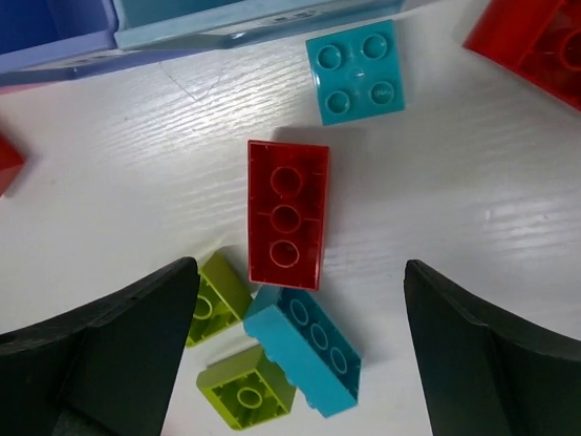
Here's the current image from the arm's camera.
in the photo, which way should the gripper shift sideways to get out of the way of the light blue plastic bin seen at <174, 7>?
Answer:
Right
Does a forward translation of 2 cm leave the gripper's fingertips short of the point level with the light blue plastic bin seen at <174, 7>? Answer yes or no.
Answer:
Yes
To get to the light blue plastic bin seen at <174, 7>, must the teal two-by-two studded plastic brick seen at <356, 71> move right or left in the picture?
Answer:
Left
Does a 10 cm forward stroke of the gripper leave the fingertips short of the teal two-by-two studded plastic brick seen at <356, 71>? Answer yes or no.
Answer:
No
